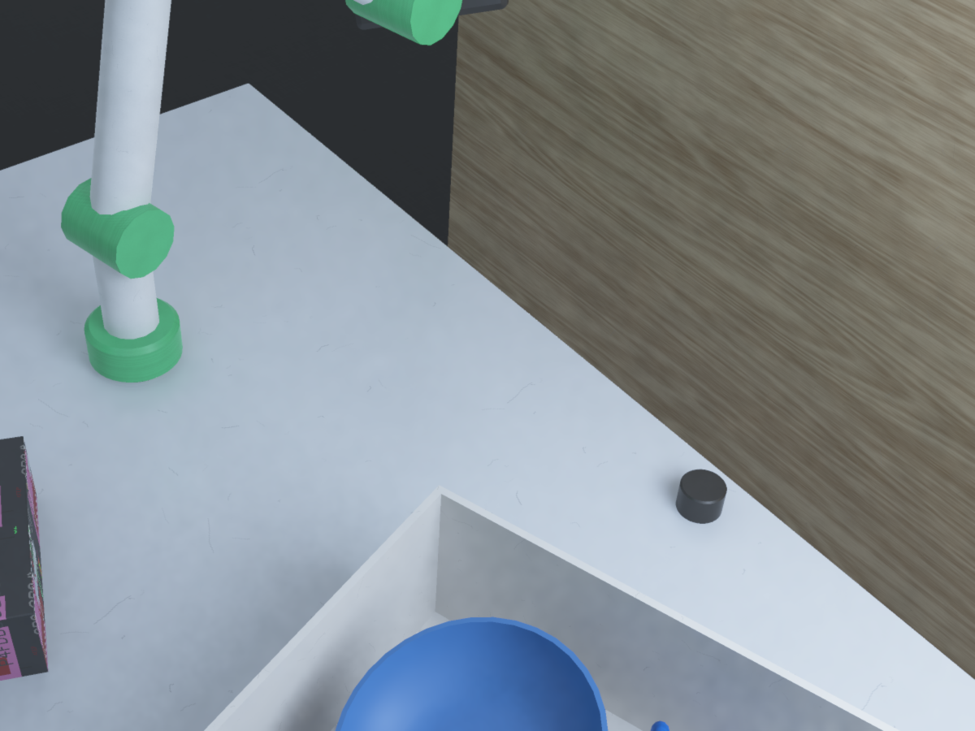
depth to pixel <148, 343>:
109.8 cm
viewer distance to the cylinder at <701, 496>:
103.0 cm
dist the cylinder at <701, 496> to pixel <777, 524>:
6.3 cm
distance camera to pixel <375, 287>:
121.7 cm
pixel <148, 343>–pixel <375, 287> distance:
20.8 cm
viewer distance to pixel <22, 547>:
91.4 cm
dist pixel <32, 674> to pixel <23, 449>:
15.4 cm
